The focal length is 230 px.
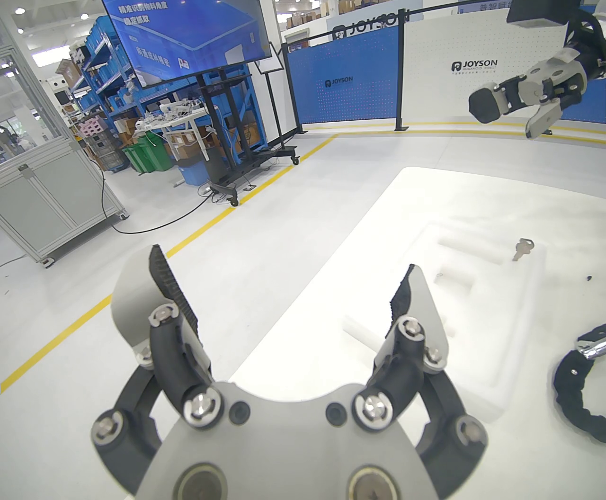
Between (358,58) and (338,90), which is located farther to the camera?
(338,90)

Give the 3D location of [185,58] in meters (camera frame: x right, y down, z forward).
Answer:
(-0.790, -1.488, 1.625)

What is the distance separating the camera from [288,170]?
2549 mm

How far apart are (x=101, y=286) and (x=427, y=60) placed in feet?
12.205

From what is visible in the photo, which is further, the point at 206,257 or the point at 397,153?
the point at 397,153

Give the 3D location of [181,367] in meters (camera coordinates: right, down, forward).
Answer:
(-0.035, 0.036, 0.071)

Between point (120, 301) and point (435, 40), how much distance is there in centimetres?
334.5

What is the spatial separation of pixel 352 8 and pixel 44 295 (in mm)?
4307

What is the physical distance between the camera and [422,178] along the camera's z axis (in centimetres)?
64.7

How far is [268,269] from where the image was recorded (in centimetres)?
137.3

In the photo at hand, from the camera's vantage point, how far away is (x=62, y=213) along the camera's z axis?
81.53 inches

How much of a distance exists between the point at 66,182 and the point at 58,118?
0.579 metres

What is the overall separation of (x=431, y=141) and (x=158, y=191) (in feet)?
11.135

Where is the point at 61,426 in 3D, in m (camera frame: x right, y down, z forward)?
(-1.015, 0.763, 0.883)

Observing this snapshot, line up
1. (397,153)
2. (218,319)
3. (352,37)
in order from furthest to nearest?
1. (352,37)
2. (397,153)
3. (218,319)

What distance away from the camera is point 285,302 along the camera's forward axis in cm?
115.8

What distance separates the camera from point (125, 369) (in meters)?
1.046

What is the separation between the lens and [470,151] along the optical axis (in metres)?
1.998

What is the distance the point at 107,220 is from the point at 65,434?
2.463 meters

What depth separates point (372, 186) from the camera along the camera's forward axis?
6.143 feet

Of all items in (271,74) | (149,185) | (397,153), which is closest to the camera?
(397,153)

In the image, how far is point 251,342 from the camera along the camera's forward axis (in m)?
1.024

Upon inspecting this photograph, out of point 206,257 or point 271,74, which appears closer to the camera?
point 206,257
